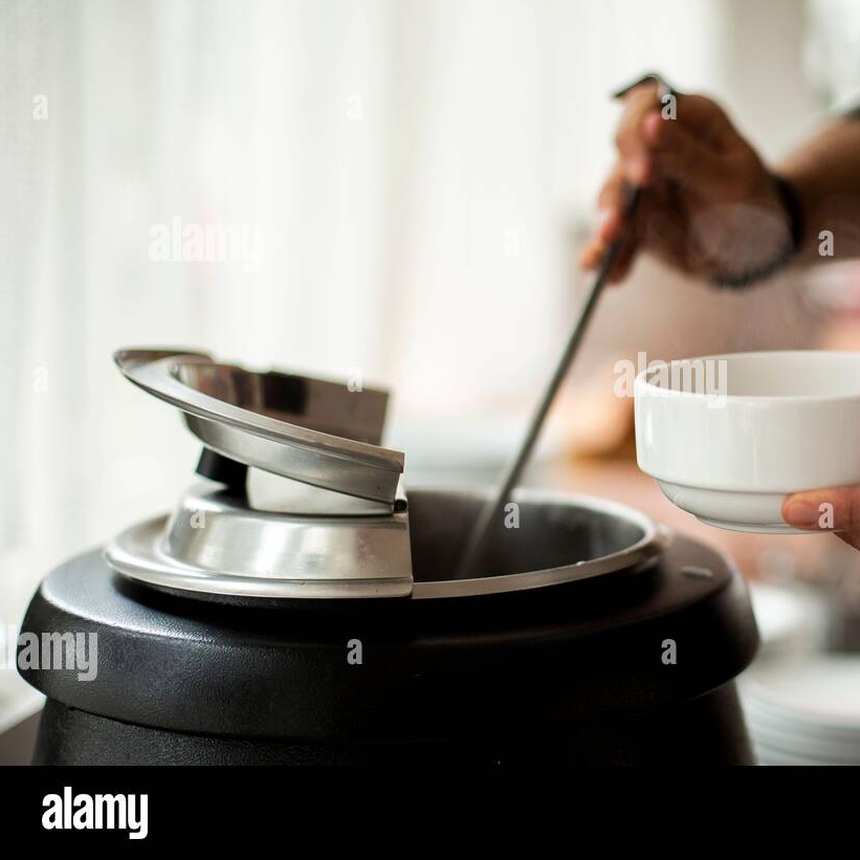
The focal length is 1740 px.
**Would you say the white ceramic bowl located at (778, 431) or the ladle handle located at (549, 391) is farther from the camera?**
ladle handle

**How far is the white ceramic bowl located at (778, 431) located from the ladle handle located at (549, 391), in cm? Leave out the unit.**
21.0

